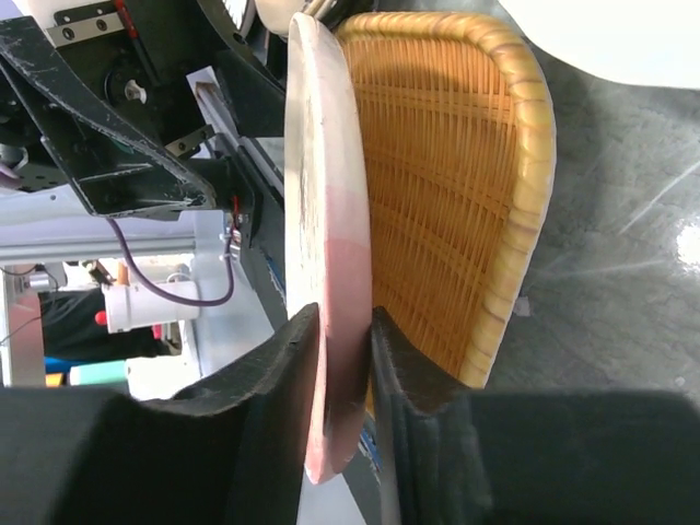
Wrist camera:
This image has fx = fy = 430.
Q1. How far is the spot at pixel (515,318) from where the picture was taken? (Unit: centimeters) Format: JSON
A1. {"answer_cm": 17.7}

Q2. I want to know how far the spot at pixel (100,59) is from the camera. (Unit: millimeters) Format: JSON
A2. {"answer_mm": 245}

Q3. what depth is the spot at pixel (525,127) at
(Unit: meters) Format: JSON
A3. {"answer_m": 0.134}

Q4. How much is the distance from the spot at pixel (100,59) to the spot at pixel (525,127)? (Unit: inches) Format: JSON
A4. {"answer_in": 9.5}

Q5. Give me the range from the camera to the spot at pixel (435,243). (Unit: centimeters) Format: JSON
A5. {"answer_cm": 20.4}

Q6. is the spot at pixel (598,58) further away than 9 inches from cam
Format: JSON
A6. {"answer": false}

